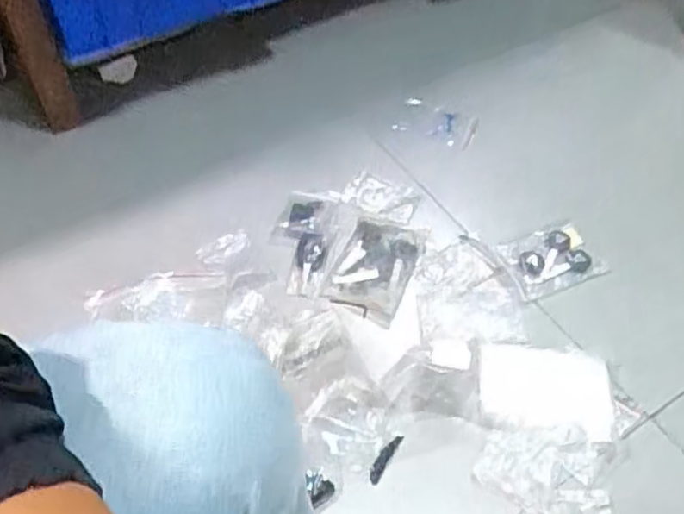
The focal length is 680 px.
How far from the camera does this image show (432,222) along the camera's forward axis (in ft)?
2.926

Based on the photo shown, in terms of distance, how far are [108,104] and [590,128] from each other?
754 mm

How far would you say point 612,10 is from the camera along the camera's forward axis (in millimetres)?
1161

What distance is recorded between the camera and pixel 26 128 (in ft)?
3.435

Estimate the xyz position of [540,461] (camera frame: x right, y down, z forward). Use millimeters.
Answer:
(204, 211, 695)

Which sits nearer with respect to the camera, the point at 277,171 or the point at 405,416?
the point at 405,416

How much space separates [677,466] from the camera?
2.325ft

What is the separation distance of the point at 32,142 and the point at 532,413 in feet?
2.835

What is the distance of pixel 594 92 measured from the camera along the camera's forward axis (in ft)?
3.607

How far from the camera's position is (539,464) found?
69.3cm

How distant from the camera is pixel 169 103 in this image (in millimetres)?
1006

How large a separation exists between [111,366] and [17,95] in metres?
0.904

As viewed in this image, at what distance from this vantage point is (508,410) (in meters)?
0.725

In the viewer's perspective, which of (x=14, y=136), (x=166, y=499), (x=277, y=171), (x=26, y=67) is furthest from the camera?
(x=277, y=171)

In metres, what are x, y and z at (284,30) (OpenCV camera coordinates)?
(-0.093, -0.367, 1.095)

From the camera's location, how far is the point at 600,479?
69.2 cm

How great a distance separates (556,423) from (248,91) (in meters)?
0.636

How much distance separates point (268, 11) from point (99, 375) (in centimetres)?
84.1

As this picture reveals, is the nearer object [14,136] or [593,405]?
[593,405]

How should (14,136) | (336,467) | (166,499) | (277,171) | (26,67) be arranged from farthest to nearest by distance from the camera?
(277,171)
(14,136)
(26,67)
(336,467)
(166,499)

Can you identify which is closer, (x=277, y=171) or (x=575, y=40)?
(x=575, y=40)

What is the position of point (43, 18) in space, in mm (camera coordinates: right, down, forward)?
(-381, -304, 861)

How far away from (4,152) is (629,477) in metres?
1.013
